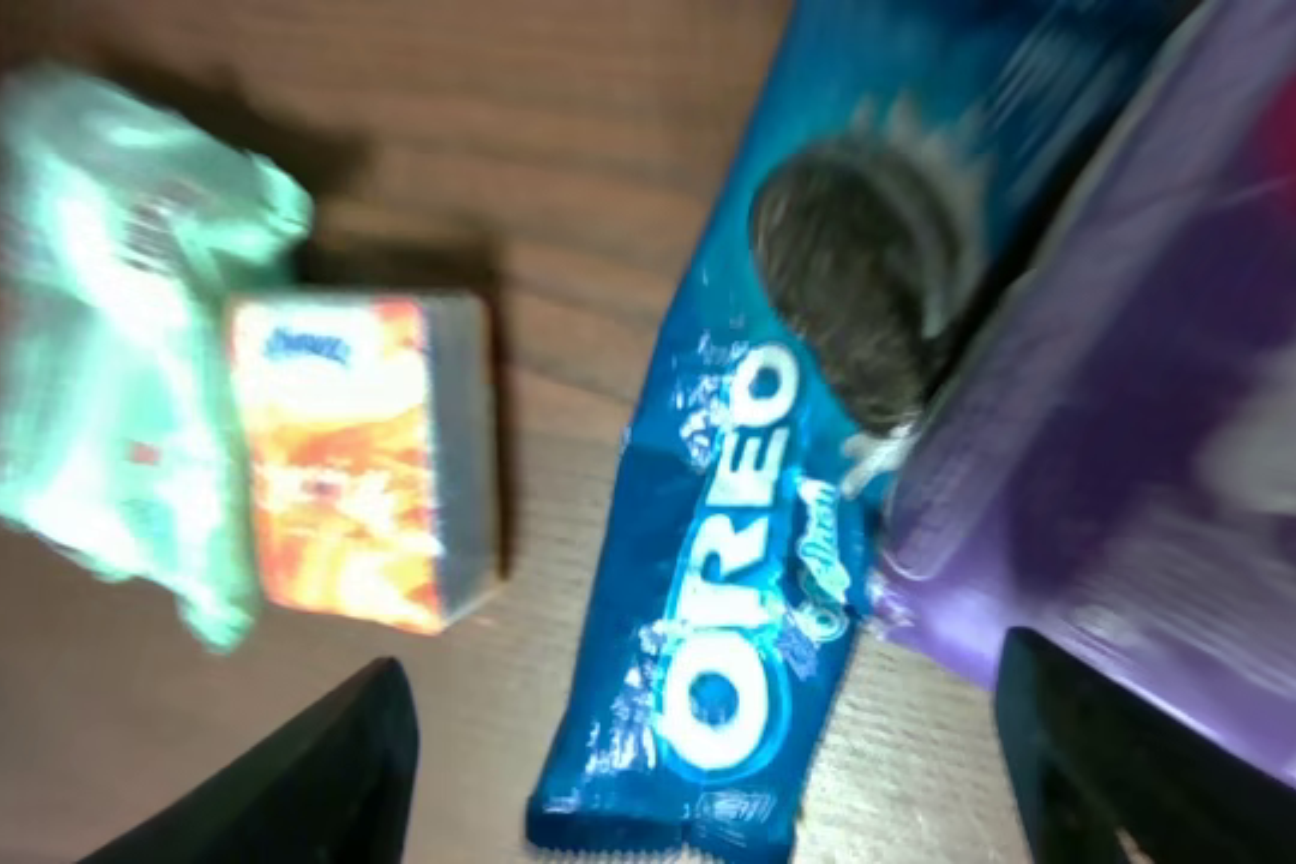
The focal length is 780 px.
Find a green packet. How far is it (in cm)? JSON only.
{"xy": [154, 219], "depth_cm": 16.4}
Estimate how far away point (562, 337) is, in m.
0.175
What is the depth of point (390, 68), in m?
0.175
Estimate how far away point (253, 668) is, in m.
0.224
